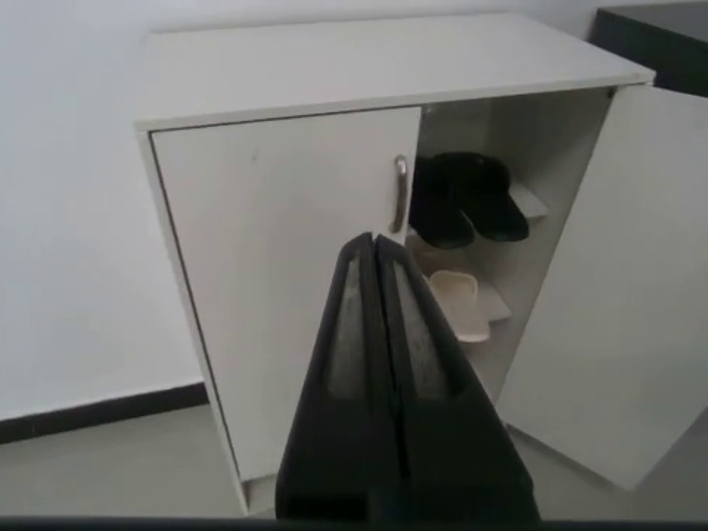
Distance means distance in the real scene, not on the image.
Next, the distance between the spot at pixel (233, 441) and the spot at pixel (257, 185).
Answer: Roughly 403 mm in a straight line.
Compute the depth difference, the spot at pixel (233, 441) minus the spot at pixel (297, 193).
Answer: My estimate is 216 mm.
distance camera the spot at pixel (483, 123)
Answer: 775 mm or so.
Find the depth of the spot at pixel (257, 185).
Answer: I'd say 425 mm.
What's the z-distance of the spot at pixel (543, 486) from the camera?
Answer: The camera is 915 mm from the spot at pixel (543, 486).
